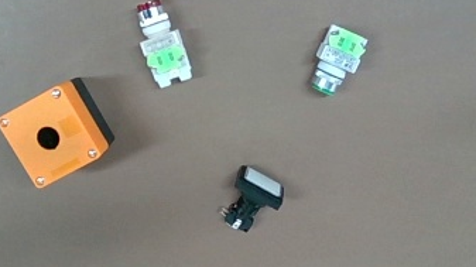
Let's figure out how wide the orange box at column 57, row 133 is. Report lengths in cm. roughly 8.6 centimetres
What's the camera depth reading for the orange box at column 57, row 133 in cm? roughly 51.0 centimetres
